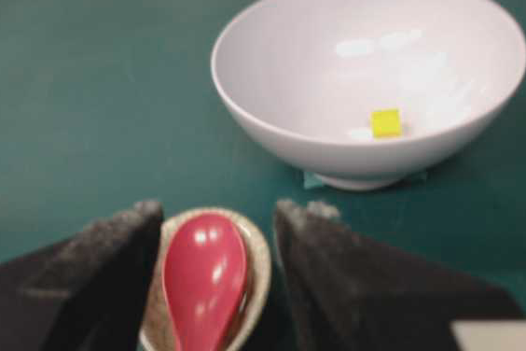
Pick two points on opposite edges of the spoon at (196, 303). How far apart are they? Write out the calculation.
Physical size ≈ 3.2 cm
Opposite edges: (167, 303), (239, 303)
Apparent size = 239 - 167 = 72 px
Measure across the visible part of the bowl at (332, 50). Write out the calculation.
Physical size ≈ 15.1 cm
Opposite edges: (243, 128), (504, 10)
Apparent size = sqrt((504 - 243)^2 + (128 - 10)^2) = 286 px
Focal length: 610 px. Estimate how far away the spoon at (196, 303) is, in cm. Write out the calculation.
Depth = focal length * physical size / apparent size = 610 * 3.2 / 72 = 27.1 cm
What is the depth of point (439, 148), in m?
0.270
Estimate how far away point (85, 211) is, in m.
0.354
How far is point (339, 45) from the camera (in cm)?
38.2
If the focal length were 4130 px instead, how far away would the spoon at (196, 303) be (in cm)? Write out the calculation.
Depth = focal length * physical size / apparent size = 4130 * 3.2 / 72 = 183.6 cm
